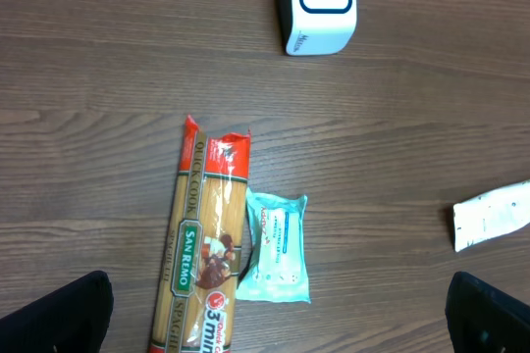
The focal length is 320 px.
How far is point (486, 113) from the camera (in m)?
0.523
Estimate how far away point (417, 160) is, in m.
0.473
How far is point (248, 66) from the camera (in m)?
0.427
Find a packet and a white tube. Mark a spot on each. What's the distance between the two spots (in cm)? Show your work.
Packet: pixel (274, 282), depth ≈ 35.8 cm
White tube: pixel (492, 215), depth ≈ 45.6 cm
Gap across the image ≈ 32.1 cm
Depth gap = 45.6 − 35.8 = 9.8 cm
Distance = √(gap across the image² + depth gap²) = √(32.1² + 9.8²) = 33.6 cm
